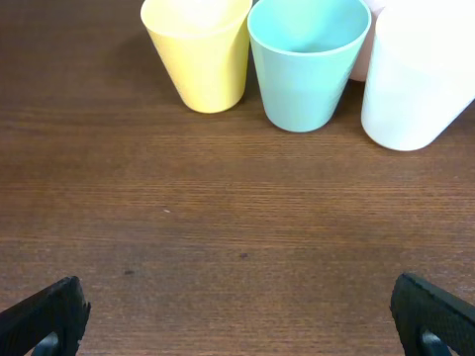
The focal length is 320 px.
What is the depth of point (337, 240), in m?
0.213
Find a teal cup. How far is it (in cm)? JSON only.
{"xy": [308, 33], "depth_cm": 24.6}
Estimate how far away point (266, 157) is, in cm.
25.2
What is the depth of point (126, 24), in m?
0.364
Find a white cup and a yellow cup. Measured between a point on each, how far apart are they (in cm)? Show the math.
White cup: pixel (446, 43), depth: about 19.4 cm
Yellow cup: pixel (214, 84), depth: about 24.6 cm
Offset in the image plane: about 14.7 cm
Depth offset = 24.6 - 19.4 = 5.2 cm
Distance = sqrt(offset in the image plane^2 + depth offset^2) = sqrt(14.7^2 + 5.2^2) = 15.6 cm
